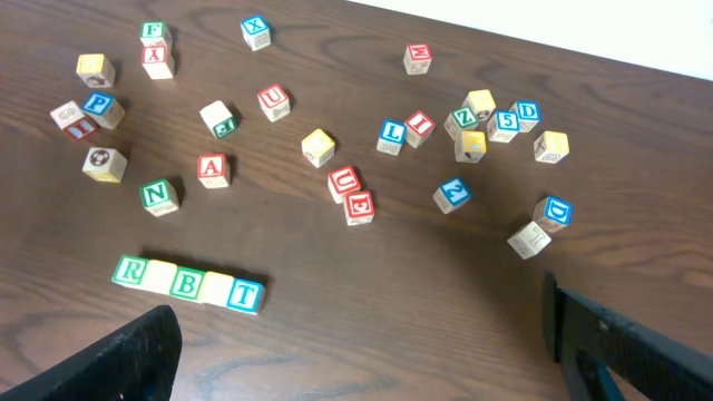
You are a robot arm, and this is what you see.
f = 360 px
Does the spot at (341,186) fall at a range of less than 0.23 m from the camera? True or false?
false

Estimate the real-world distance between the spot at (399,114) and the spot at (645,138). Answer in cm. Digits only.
37.0

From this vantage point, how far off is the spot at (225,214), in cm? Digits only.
43.4

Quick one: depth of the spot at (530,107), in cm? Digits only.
49.3

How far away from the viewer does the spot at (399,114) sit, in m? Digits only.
0.509

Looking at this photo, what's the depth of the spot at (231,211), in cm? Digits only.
43.6

